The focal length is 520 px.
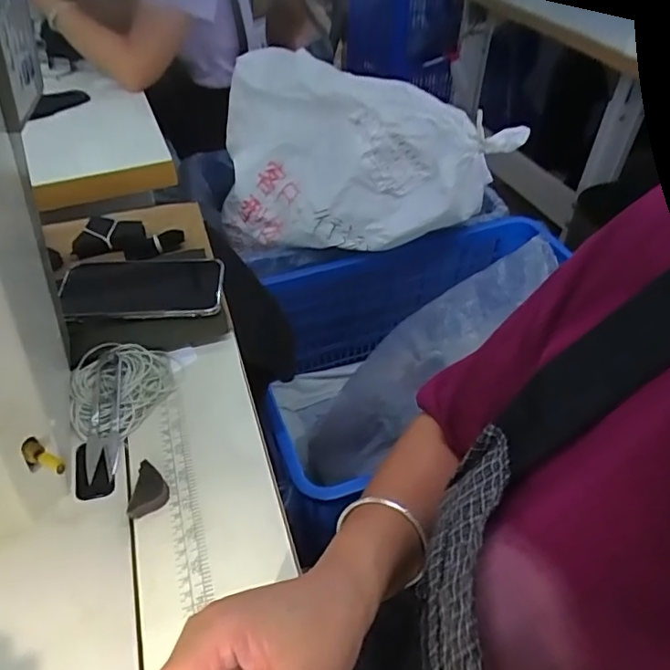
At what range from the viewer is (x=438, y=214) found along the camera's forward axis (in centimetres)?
86.6

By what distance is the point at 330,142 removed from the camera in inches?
36.18

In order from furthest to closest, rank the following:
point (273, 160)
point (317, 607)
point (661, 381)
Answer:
1. point (273, 160)
2. point (317, 607)
3. point (661, 381)

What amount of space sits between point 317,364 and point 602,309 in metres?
0.839

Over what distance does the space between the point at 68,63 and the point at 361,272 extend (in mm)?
741

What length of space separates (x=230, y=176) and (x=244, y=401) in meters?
0.799

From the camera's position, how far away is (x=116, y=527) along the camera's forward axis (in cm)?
39.6

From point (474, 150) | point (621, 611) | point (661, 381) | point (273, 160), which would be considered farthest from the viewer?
point (273, 160)

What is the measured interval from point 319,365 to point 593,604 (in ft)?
2.892

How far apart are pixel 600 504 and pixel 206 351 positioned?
385 millimetres

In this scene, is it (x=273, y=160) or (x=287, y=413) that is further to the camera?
(x=287, y=413)

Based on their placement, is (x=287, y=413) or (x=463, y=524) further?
(x=287, y=413)

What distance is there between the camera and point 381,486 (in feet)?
1.251

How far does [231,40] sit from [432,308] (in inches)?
37.06

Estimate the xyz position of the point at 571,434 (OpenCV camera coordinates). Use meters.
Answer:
(0.111, 0.046, 0.245)

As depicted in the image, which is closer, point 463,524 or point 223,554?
point 463,524

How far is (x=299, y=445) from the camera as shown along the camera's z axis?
0.938 meters

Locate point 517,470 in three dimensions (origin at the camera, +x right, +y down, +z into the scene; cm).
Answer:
(9.0, 6.7, 25.8)

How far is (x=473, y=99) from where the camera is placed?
80.21 inches

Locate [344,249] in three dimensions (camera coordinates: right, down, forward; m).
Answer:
(0.016, -0.145, 0.891)

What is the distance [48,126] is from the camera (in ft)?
3.096

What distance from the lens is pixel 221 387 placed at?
0.500 metres

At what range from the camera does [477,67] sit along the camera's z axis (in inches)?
78.19
